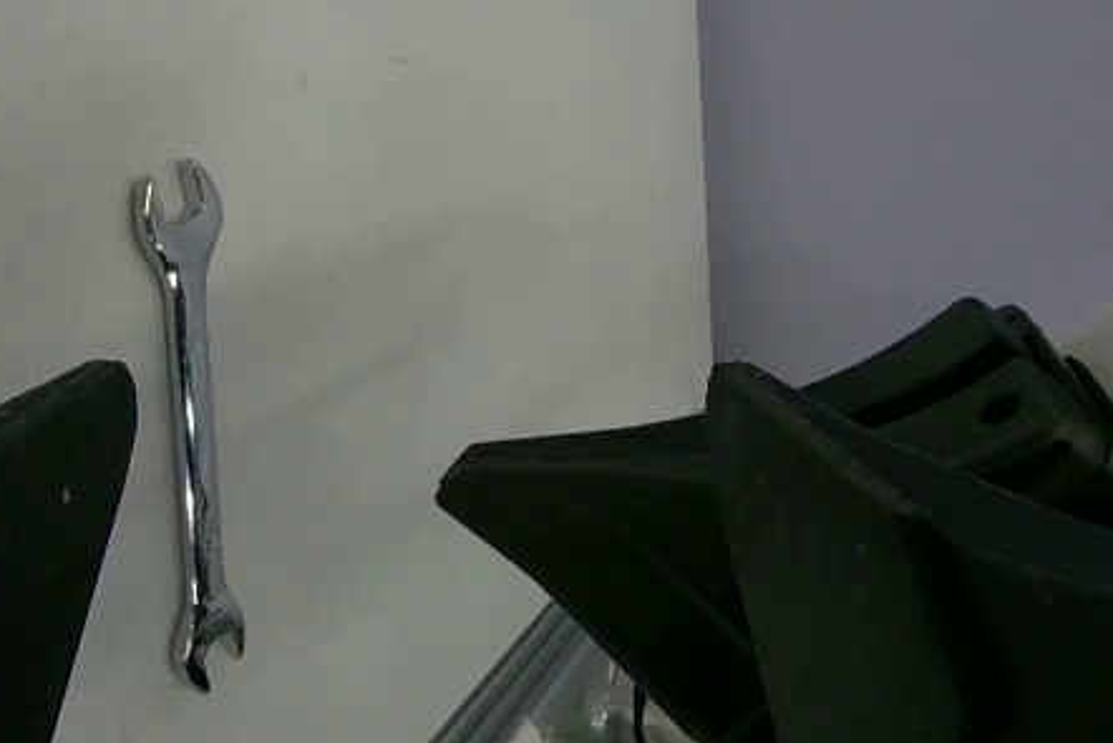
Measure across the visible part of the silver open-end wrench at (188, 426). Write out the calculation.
True size ~ 13.7 cm
Endpoints: (177, 218), (203, 688)
Apparent size = sqrt((203 - 177)**2 + (688 - 218)**2) = 471 px
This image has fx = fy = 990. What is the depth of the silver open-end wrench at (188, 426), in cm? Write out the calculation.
Distance from the camera = focal length * true size / apparent size = 990 * 13.7 / 471 = 28.8 cm
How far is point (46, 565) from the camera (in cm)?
11.8
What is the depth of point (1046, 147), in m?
0.664
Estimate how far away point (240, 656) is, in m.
0.302
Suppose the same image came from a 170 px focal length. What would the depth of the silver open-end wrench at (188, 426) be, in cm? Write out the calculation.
Distance from the camera = focal length * true size / apparent size = 170 * 13.7 / 471 = 4.9 cm
